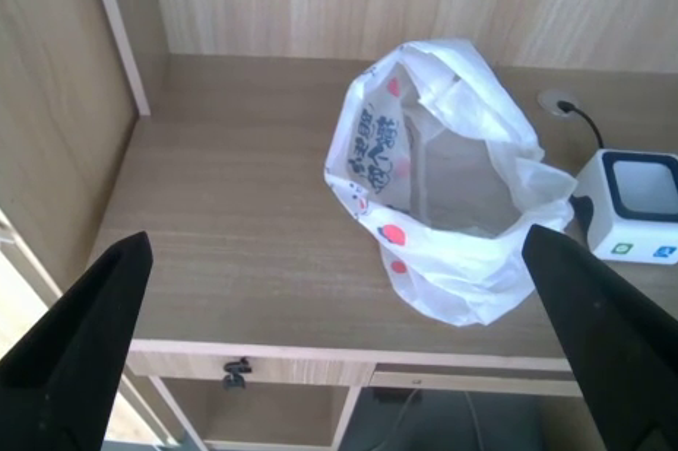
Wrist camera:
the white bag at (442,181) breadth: 0.27 m
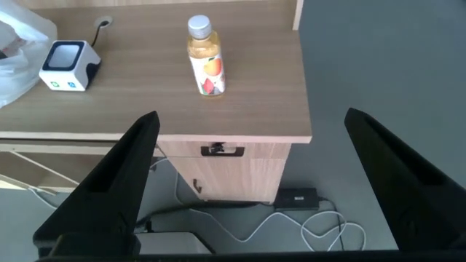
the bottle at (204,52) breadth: 0.06 m
